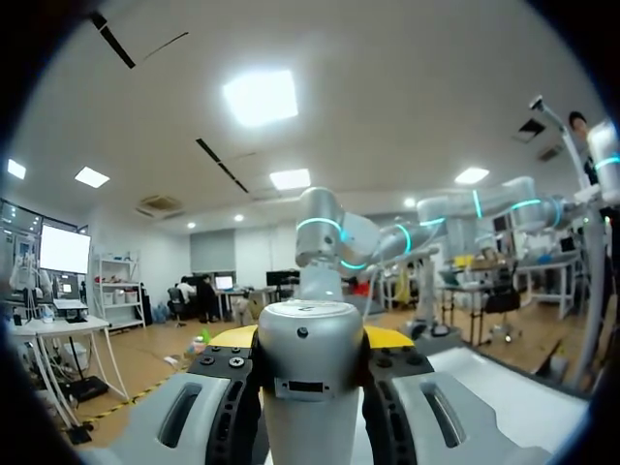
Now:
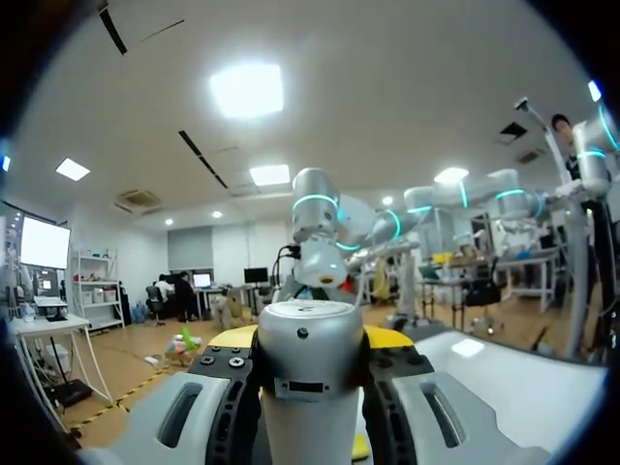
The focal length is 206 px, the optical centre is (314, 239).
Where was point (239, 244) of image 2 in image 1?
[262, 247]
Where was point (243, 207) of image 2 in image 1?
[265, 211]
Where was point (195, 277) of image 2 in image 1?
[217, 279]
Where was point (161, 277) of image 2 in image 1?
[183, 279]
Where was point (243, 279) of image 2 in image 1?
[265, 282]
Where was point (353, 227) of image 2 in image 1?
[357, 247]
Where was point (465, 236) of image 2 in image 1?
[487, 239]
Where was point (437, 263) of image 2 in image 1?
[458, 266]
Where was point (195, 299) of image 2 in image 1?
[216, 301]
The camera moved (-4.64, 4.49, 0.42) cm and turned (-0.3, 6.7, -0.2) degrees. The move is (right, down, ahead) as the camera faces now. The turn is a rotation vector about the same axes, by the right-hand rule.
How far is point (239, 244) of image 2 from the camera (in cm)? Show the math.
In image 1: (262, 247)
Lens distortion: small
With the camera's turn undone = (262, 247) rotated by (0.3, -6.7, 0.2) degrees = (235, 246)
Disparity in x = 235 - 239 = -4 px, too small to triangulate
Estimated depth ≈ 472.3 cm
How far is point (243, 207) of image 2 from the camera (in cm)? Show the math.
In image 1: (265, 211)
Lens distortion: small
With the camera's turn undone = (265, 211) rotated by (0.3, -6.7, 0.2) degrees = (239, 209)
Disparity in x = 239 - 243 = -4 px, too small to triangulate
Estimated depth ≈ 422.9 cm
